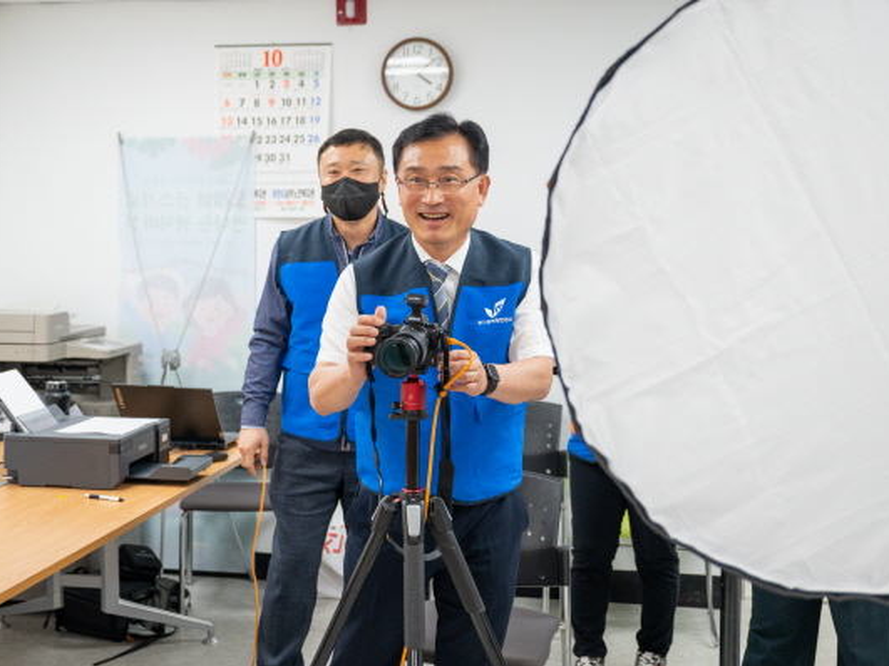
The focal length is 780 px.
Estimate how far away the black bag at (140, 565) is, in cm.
311.3
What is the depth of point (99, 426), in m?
2.45
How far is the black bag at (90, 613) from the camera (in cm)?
297.5
